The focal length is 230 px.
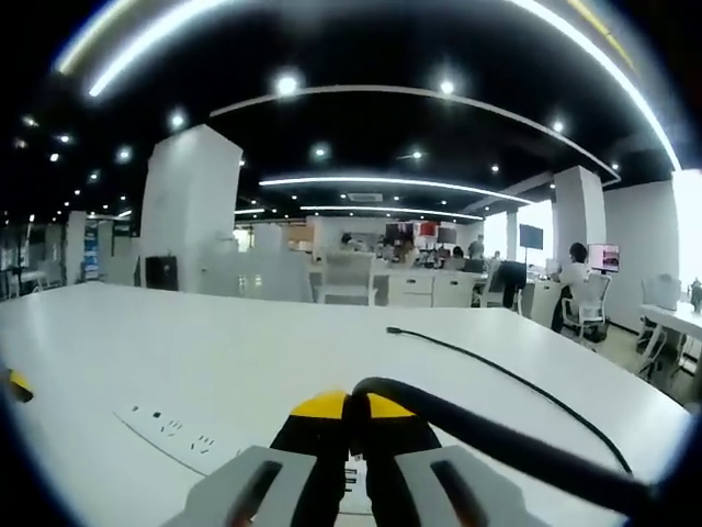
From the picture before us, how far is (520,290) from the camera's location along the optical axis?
71.67 inches

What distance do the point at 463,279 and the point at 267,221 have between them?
16.140ft

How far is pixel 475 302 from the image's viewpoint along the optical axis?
2001 millimetres

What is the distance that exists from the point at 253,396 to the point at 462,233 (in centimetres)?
642.3

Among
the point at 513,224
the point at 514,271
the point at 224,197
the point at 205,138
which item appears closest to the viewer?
the point at 514,271

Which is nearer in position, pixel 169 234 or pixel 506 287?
pixel 506 287

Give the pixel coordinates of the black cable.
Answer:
[517, 448]

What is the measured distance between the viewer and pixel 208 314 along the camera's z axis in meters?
0.513

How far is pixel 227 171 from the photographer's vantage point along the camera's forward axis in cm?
267.2

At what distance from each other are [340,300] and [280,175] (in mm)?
4002

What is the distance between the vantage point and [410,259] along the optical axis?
3.447 m

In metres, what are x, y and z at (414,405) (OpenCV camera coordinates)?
(0.024, 0.051, 0.081)

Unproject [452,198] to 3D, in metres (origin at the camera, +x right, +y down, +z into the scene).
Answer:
(2.412, -1.979, 5.084)

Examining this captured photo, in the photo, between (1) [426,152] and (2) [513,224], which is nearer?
(1) [426,152]

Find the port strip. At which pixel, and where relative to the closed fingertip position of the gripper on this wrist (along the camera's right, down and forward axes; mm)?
(181, 430), offset (-174, 88, 10)

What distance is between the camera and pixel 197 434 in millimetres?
142

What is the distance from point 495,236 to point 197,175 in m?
6.308

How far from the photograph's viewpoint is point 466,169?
4.067 meters

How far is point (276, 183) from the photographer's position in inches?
186.98
